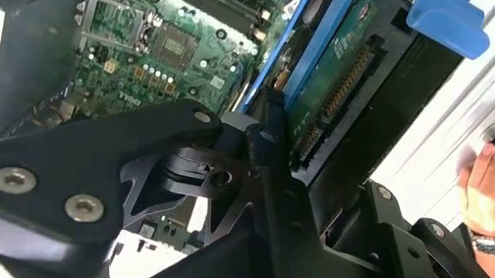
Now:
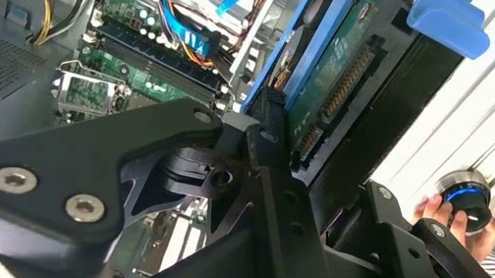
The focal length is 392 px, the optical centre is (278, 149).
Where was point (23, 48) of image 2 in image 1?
out of view
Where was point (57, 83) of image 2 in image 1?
[82, 7]
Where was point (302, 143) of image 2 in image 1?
moved
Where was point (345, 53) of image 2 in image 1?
moved
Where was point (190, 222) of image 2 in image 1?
hidden
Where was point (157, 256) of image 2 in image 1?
[187, 206]
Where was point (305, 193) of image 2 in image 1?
on the gripper
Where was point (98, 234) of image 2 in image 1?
on the gripper
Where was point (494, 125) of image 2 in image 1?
out of view
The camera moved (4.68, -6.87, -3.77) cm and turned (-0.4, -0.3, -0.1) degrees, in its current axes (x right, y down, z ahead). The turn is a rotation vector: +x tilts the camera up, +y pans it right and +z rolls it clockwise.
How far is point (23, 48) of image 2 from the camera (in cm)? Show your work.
Same point in image 1: out of view, so can't triangulate
Depth by eye ≈ 38.9 cm
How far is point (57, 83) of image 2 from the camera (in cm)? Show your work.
Same point in image 1: (82, 7)
Lens distortion: small
Corrected for the turn = (82, 7) rotated by (0.4, 0.3, 0.1) degrees = (84, 4)
Disparity in y = 4 - 83 = -79 px
Pixels from centre = 4 - 149 = -145 px
Depth = (focal length × move down - pixels from centre × move ahead) / disparity = (392 × (-6.87) - (-145) × (-3.77)) / (-79) = (-2693.04 - 546.65) / (-79) = -3239.69 / (-79) = 41.0 cm
